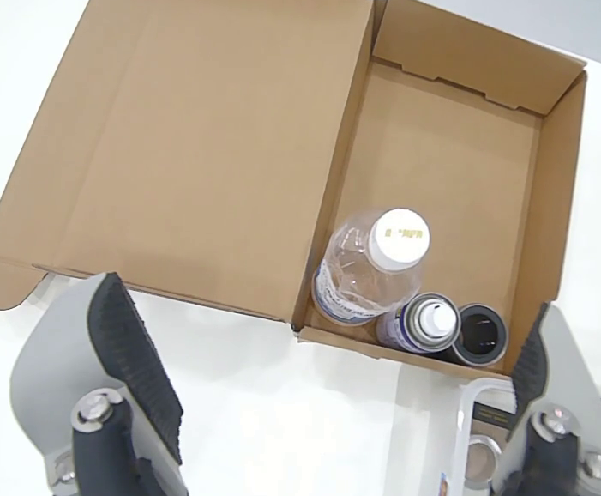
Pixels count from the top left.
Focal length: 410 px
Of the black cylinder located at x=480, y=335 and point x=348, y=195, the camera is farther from point x=348, y=195.
